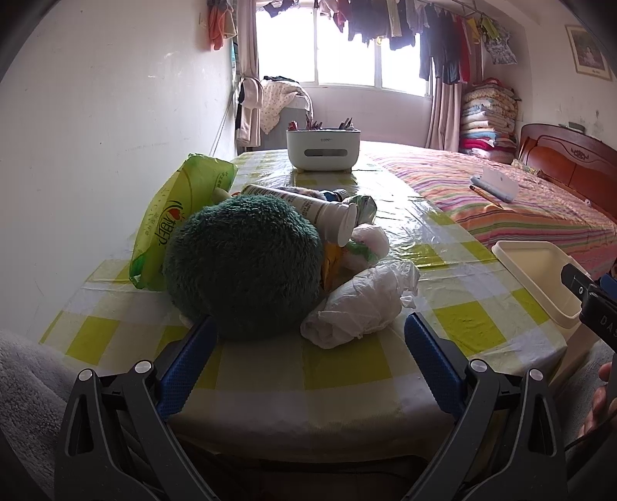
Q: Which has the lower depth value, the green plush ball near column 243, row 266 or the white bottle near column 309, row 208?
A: green plush ball
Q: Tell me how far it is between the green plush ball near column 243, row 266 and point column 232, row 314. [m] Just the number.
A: 0.032
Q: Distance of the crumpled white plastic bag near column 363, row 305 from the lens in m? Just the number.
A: 0.155
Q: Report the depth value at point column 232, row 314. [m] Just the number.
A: 0.130
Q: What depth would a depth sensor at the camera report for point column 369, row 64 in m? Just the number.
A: 2.178
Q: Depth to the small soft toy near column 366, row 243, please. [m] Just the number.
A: 0.203
